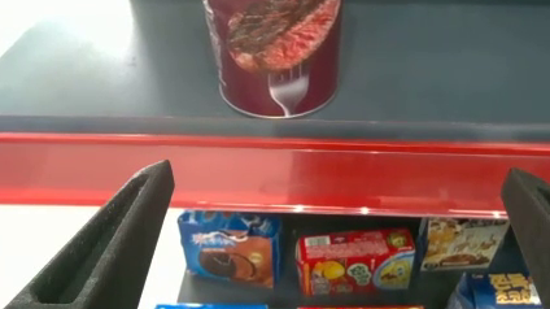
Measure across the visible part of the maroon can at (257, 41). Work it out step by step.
Actual span ≈ 5.9 cm
Edges: (212, 41), (339, 41)
Apparent span = 339 - 212 = 127 px
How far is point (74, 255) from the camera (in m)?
0.09
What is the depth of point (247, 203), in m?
0.22
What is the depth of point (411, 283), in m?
0.56
